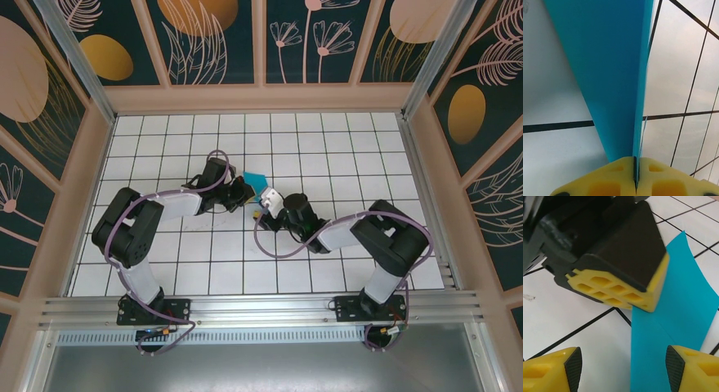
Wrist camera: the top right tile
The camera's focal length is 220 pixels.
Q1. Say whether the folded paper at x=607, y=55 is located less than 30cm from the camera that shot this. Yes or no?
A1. Yes.

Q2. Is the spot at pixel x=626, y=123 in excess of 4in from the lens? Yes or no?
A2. Yes.

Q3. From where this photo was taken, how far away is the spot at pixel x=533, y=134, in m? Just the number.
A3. 0.113

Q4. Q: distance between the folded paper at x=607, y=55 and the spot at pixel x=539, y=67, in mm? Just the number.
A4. 41

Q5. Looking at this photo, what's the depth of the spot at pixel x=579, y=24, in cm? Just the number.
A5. 11.2

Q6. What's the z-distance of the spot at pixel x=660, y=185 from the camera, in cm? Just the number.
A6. 7.2

